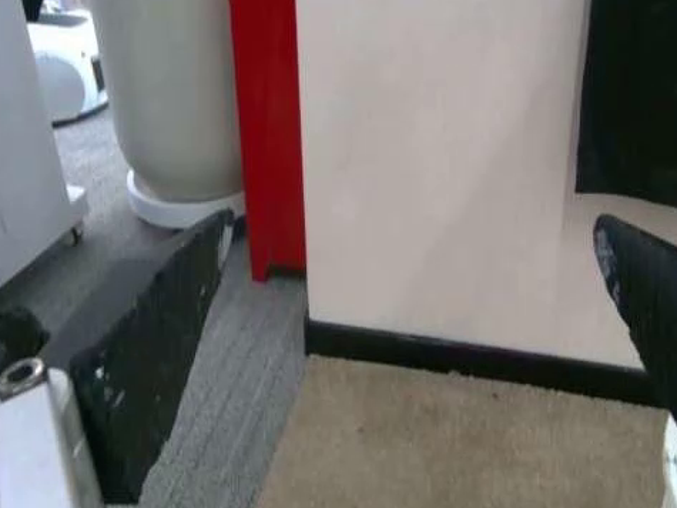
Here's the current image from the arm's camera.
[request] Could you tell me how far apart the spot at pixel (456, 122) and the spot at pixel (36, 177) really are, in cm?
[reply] 84.5
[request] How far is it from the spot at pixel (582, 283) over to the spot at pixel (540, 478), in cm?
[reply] 22.9
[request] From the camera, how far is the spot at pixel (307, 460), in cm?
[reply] 71.3
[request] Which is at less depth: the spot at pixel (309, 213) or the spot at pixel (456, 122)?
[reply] spot at pixel (456, 122)
